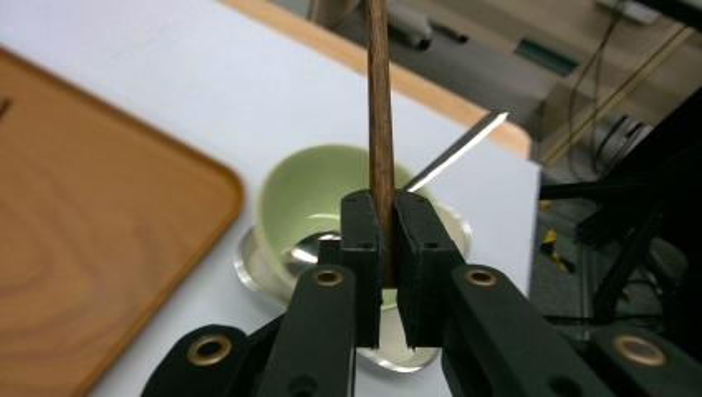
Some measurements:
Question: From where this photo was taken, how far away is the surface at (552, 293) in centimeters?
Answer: 111.2

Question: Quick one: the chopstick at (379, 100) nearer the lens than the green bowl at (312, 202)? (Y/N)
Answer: Y

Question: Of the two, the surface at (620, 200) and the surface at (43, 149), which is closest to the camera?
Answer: surface at (43, 149)

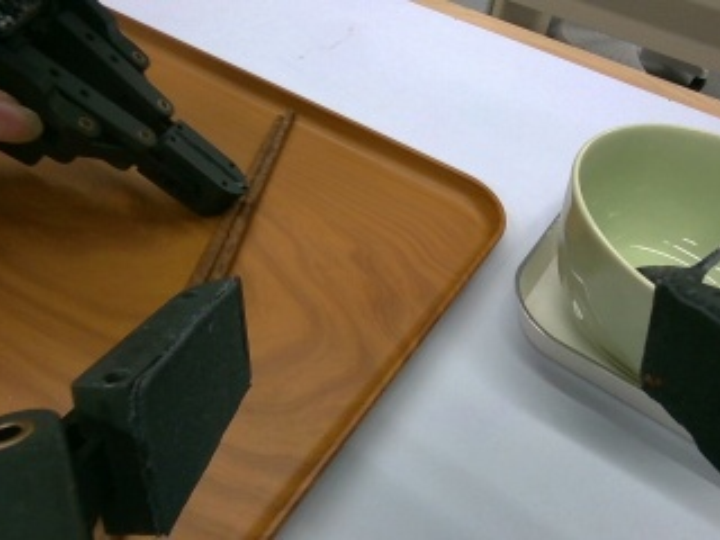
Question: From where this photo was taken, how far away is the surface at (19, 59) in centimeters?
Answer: 17.6

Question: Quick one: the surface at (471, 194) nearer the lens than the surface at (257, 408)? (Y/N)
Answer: N

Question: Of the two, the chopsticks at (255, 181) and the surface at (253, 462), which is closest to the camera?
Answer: surface at (253, 462)

